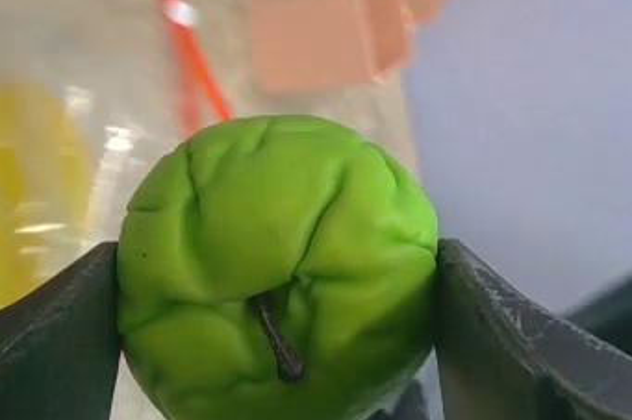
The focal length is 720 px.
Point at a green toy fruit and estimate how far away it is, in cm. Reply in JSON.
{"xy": [277, 247], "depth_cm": 12.7}
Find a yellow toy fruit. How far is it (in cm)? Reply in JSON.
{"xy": [4, 178], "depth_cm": 26.0}
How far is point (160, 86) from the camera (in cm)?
41.3
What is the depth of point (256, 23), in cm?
49.7
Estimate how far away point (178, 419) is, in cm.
13.0
